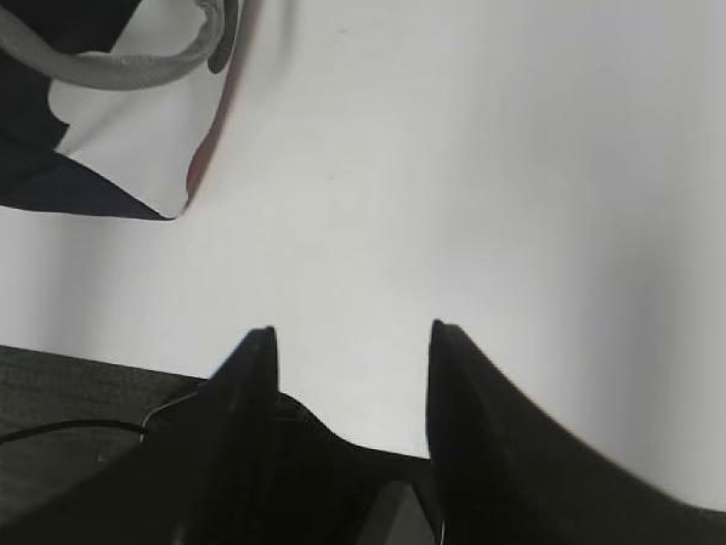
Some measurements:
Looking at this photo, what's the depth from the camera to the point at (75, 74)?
25.3 centimeters.
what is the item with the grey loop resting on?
it's resting on the table.
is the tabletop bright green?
no, it's white
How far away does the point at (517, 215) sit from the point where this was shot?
36.3 centimeters.
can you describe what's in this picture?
a dark two-fingered gripper reaches over a pale table, with a black and white item with a grey strap-like loop partly in view at the corner.
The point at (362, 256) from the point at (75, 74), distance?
19.2 centimeters.
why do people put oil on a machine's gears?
oil cuts down friction so the gears wear more slowly.
